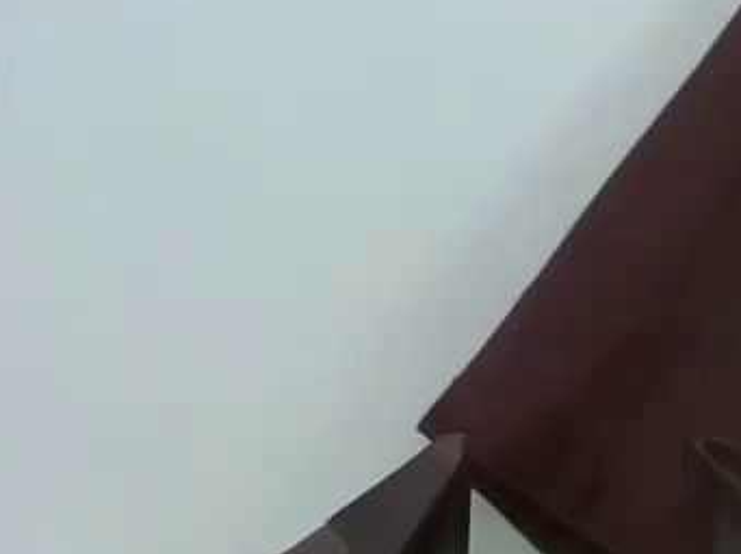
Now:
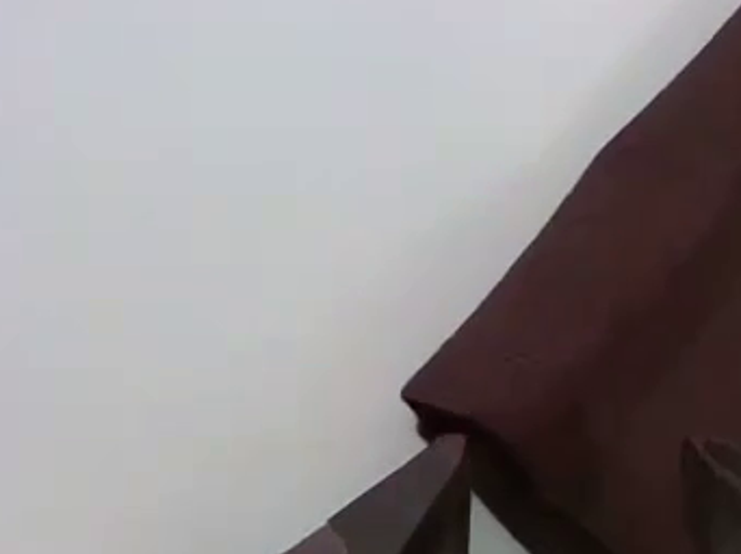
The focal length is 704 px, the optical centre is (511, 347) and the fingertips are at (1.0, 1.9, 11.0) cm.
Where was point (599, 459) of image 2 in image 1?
[598, 471]
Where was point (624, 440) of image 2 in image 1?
[621, 451]
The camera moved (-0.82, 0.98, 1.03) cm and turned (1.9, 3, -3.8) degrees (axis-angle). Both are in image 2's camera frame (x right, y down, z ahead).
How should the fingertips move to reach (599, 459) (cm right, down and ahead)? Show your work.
In image 1: (598, 471)
Lens distortion: small
Corrected for the turn = (598, 471) rotated by (-1.9, -3, 3.8) degrees = (552, 499)
Shift in x = 552 - 599 = -47 px
Pixels from centre = 552 - 511 = 41 px
Depth = (focal length · move right - pixels from centre · move ahead) / shift = (704 · (-0.82) - 41 · 1.03) / (-47) = (-577.28 - 42.23) / (-47) = -619.51 / (-47) = 13.2 cm
Right of the camera = (x - centre x) · depth / focal length = (599 - 511) · 13.2 / 704 = 1.6 cm
Down from the camera = (y - centre y) · depth / focal length = (459 - 347) · 13.2 / 704 = 2.1 cm
From the fingertips = (right, down, depth) - fingertips = (1.6, 2.1, 13.2) - (1.0, 1.9, 11.0) = (0.6, 0.2, 2.2) cm
If I closed now, would that point be between the fingertips? no
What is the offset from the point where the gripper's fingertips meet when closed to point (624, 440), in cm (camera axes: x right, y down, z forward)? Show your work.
In image 1: (621, 451)
Lens distortion: small
Corrected for the turn = (621, 451) rotated by (-1.9, -3, 3.8) degrees = (576, 480)
Shift in x = 576 - 624 = -48 px
Pixels from centre = 576 - 511 = 65 px
Depth = (focal length · move right - pixels from centre · move ahead) / shift = (704 · (-0.82) - 65 · 1.03) / (-48) = (-577.28 - 66.95) / (-48) = -644.23 / (-48) = 13.4 cm
Right of the camera = (x - centre x) · depth / focal length = (624 - 511) · 13.4 / 704 = 2.2 cm
Down from the camera = (y - centre y) · depth / focal length = (440 - 347) · 13.4 / 704 = 1.8 cm
From the fingertips = (right, down, depth) - fingertips = (2.2, 1.8, 13.4) - (1.0, 1.9, 11.0) = (1.2, -0.1, 2.4) cm
If I closed now, would that point be between the fingertips? no
